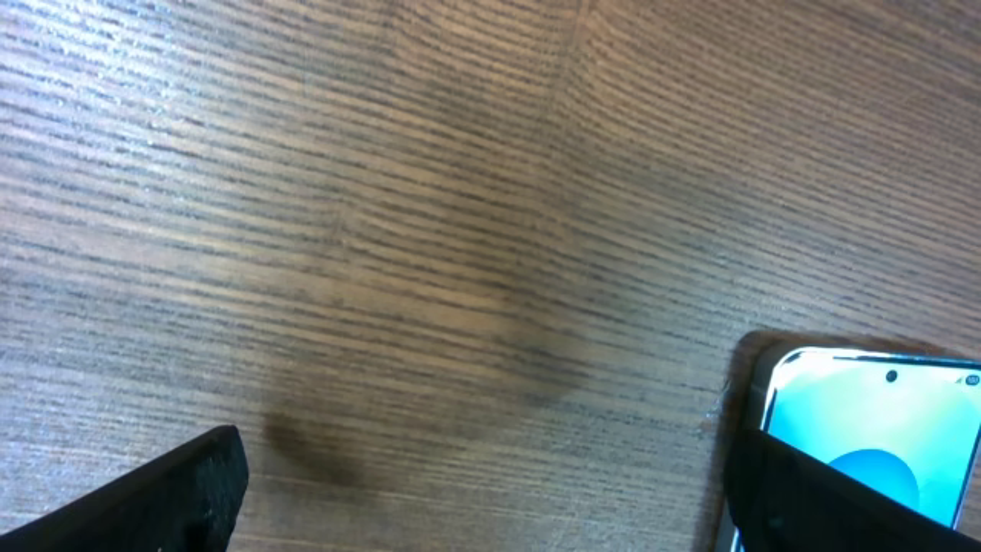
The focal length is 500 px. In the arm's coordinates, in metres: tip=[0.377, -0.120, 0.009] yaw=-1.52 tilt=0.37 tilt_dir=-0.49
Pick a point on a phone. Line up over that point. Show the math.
Phone: pixel (877, 411)
Spot straight below the gripper: (468, 409)
Gap right in the picture ≈ 0.107 m
Gap up in the picture ≈ -0.005 m
Picture right, in the arm's axes = (cos(yaw), sin(yaw)) = (cos(-1.52), sin(-1.52)) = (0.051, -0.999)
Picture up, in the arm's axes = (-sin(yaw), cos(yaw)) = (0.999, 0.051)
Move = gap right × picture right + gap up × picture up = 0.107 × (0.051, -0.999) + (-0.005) × (0.999, 0.051) = (0.000, -0.107) m
Goal = tip + move = (0.377, -0.120) + (0.000, -0.107) = (0.377, -0.227) m
Distance to move = √(0.000² + (-0.107)²) = 0.107 m
Lined up before moving (within 0.02 m)? 0.107 ≥ 0.02, so no
